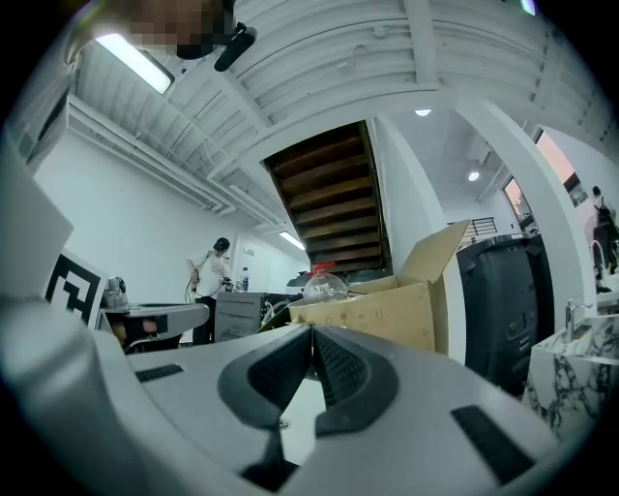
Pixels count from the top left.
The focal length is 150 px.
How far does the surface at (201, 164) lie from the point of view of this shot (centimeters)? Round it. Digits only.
165

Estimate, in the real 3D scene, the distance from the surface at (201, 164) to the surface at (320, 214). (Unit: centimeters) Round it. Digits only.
194

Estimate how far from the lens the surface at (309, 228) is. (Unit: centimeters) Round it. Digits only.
229

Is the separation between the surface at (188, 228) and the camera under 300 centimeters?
yes

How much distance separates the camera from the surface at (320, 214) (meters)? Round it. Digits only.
2.02

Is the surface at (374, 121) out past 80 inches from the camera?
no

